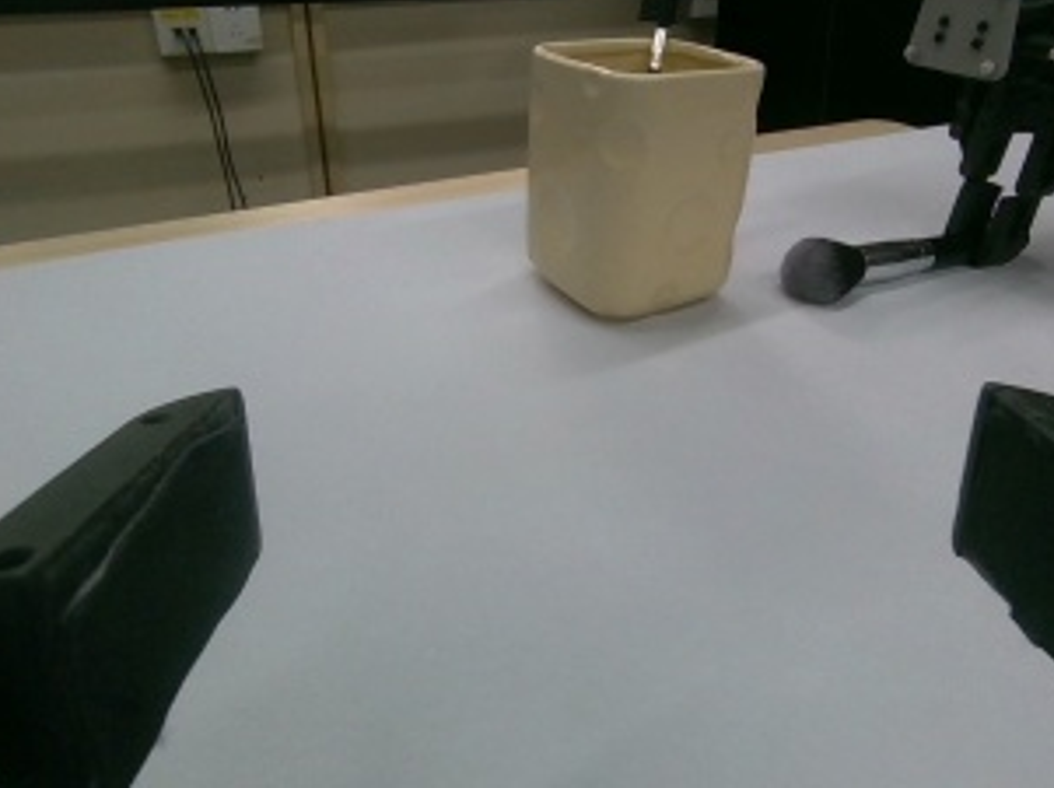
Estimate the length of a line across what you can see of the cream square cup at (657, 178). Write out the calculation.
Actual size ≈ 9.5 cm
Endpoints: (530, 178), (744, 178)
Apparent size = 744 - 530 = 214 px
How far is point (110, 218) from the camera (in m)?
1.345
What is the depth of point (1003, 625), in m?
0.207
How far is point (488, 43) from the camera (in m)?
1.586
